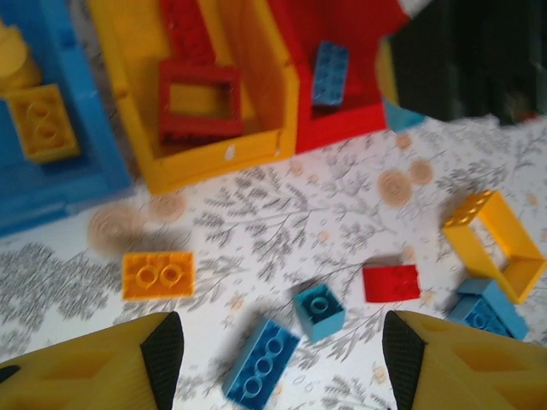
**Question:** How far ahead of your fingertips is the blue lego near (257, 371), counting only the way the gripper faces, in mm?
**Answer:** Estimated 99 millimetres.

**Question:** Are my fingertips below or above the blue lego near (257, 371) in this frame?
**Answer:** The fingertips appear above the blue lego near (257, 371) in the frame.

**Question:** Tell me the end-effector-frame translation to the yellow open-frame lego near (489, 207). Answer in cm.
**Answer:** Shift 22.6 centimetres right, 8.4 centimetres down and 24.9 centimetres forward.

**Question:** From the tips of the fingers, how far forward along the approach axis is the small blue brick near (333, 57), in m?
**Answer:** 0.281 metres ahead.

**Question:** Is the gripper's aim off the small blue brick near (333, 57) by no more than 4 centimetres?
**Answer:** No.

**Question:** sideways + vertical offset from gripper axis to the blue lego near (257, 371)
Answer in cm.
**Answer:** The in-plane displacement from the gripper axis to the blue lego near (257, 371) amounts to 1.6 centimetres left and 14.7 centimetres down.

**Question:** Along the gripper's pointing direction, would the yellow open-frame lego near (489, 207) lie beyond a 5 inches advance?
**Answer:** Yes.

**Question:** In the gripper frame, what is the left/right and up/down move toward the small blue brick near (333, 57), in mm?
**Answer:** To center the small blue brick near (333, 57) on the tool axis, the gripper moves 52 millimetres right and 61 millimetres up.

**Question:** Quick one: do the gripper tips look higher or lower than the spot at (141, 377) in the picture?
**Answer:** The gripper tips are higher in the picture.

